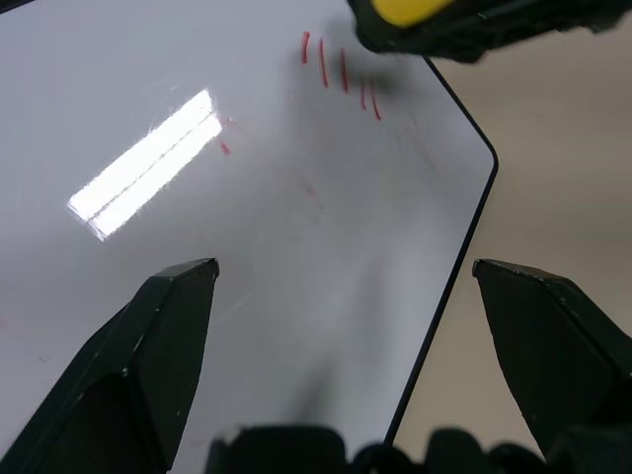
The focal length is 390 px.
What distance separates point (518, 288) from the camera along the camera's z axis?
0.273ft

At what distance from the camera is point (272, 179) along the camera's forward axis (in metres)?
0.16

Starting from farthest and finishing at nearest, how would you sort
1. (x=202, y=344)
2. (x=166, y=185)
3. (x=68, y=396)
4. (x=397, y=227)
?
(x=397, y=227)
(x=166, y=185)
(x=202, y=344)
(x=68, y=396)

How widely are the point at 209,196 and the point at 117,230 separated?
3.3 centimetres

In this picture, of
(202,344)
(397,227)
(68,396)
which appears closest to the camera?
(68,396)

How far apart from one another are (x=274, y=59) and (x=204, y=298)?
120 mm

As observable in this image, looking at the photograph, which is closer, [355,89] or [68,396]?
[68,396]

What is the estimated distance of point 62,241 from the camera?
0.11m

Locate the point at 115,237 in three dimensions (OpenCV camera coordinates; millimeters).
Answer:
(-61, 0, 117)

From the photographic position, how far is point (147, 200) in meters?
0.13

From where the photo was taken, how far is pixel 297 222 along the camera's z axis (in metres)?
0.16

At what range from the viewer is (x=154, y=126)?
13.3 cm

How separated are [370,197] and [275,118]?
5.7 centimetres

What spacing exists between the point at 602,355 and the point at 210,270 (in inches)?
3.21

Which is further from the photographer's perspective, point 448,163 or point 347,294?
point 448,163

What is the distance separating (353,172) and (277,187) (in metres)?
0.04

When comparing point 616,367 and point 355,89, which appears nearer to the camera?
point 616,367

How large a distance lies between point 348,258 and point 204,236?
63 mm

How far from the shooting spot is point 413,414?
0.16 m

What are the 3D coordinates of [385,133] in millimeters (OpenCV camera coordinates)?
(36, -54, 200)

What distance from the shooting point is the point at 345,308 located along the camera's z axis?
0.525 feet

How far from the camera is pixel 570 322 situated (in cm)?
6.8

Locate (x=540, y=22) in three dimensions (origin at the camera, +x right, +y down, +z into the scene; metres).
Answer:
(0.079, -0.076, 0.135)
